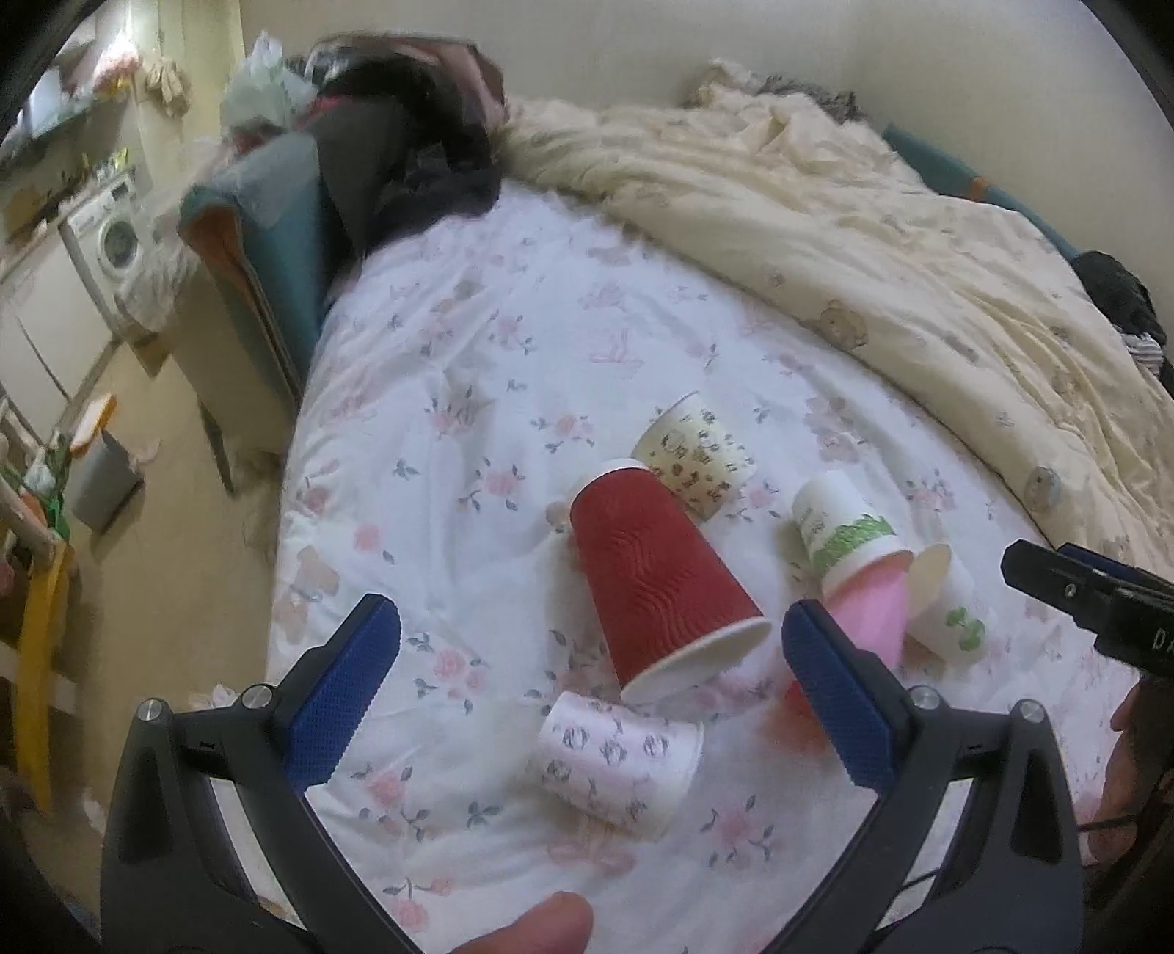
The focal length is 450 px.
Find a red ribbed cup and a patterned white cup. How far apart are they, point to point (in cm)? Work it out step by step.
Red ribbed cup: at (679, 621), depth ≈ 19.3 cm
Patterned white cup: at (625, 766), depth ≈ 16.6 cm
Offset in the image plane ≈ 6.6 cm
Depth offset = 19.3 − 16.6 = 2.7 cm
Total distance = √(offset in the image plane² + depth offset²) = √(6.6² + 2.7²) = 7.1 cm
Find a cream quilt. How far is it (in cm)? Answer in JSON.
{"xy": [947, 296], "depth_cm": 42.3}
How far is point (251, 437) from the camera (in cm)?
74.3
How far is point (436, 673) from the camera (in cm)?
23.7
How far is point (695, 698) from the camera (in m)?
0.241
